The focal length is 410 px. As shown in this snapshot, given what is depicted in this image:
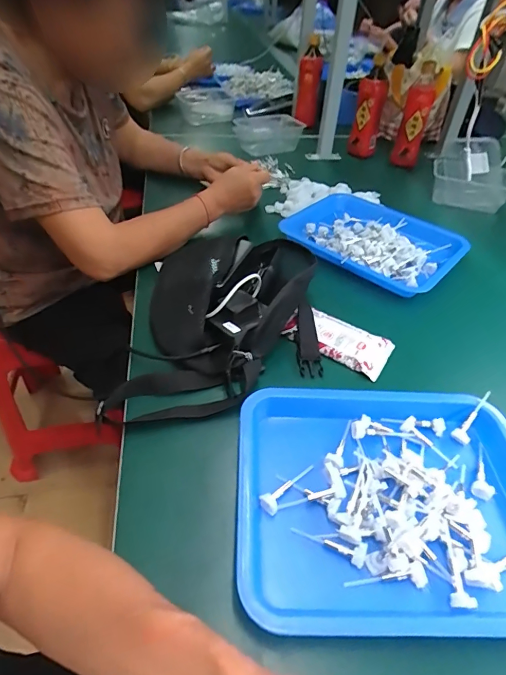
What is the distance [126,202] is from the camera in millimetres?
1219

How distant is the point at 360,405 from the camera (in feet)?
1.499

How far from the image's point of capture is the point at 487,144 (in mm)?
952

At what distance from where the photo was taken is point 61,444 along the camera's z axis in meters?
1.092

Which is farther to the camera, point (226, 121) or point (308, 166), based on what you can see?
point (226, 121)

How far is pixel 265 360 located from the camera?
50.2 cm

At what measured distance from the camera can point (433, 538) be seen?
0.358 m

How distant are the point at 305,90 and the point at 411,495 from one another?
117.4 cm

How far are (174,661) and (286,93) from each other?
1697 mm

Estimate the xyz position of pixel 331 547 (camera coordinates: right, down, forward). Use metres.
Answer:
(0.068, 0.182, 0.355)

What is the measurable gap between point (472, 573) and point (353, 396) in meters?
0.189

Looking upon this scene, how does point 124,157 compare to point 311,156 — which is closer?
point 124,157

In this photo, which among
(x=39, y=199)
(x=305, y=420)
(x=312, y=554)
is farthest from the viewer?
(x=39, y=199)

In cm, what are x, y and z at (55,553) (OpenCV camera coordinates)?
(-14.6, 15.9, 30.2)

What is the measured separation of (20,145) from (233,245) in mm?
314

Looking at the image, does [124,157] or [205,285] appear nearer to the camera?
[205,285]

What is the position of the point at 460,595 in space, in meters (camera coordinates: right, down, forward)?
(0.166, 0.206, 0.327)

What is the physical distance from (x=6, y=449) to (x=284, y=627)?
3.836 ft

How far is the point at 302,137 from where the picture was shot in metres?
1.134

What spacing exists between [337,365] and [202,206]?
0.365 m

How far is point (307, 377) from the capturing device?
0.507 m

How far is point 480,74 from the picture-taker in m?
0.518

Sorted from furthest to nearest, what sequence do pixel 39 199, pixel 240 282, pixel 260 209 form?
pixel 260 209 → pixel 39 199 → pixel 240 282
